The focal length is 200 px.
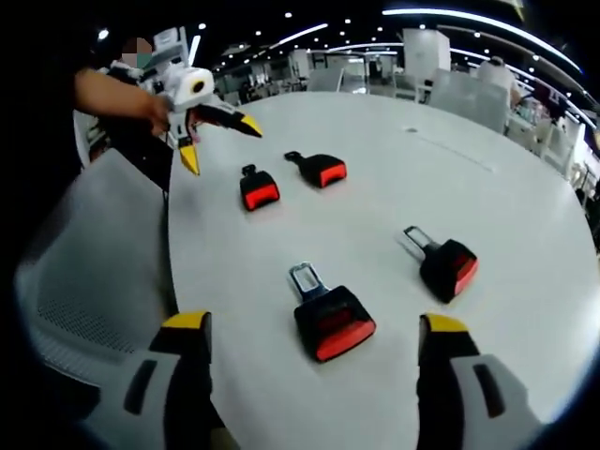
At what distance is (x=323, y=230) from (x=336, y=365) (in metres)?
0.143

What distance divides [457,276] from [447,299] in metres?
0.023

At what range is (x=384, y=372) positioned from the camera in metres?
0.111

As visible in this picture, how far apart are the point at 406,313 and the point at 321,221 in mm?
140

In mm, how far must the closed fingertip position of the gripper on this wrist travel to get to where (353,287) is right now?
59

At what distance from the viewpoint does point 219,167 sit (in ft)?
1.356

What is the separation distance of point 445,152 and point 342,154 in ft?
0.812

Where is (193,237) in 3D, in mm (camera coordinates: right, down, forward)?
(-160, 10, 249)

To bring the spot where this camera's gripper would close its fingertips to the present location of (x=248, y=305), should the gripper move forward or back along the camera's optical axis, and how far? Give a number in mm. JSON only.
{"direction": "forward", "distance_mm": 44}

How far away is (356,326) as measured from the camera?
0.118 metres

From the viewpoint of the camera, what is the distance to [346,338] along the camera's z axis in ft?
0.380

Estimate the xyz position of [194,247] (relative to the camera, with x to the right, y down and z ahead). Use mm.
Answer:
(-149, 22, 234)

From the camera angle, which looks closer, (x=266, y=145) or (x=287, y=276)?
(x=287, y=276)

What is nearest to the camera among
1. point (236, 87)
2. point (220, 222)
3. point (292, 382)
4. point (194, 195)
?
point (292, 382)

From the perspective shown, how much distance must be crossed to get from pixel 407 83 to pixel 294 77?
4.007 m

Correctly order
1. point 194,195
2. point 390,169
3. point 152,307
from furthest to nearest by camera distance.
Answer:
point 194,195
point 390,169
point 152,307

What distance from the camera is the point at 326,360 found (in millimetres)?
124

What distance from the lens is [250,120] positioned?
0.279 metres

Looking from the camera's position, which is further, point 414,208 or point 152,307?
point 414,208

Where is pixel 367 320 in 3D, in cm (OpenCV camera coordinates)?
(4.2, 6.1, 12.0)

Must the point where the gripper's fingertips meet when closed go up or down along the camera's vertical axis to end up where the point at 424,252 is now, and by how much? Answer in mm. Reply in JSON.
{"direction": "up", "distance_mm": 40}

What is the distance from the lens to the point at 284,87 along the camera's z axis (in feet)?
15.246

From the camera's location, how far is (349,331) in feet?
0.384

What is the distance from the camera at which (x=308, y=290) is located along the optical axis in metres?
0.167

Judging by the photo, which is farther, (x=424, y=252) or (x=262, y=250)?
(x=262, y=250)

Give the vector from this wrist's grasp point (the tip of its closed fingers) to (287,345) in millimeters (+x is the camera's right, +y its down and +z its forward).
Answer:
(-19, 30, 14)

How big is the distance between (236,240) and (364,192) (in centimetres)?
18.0
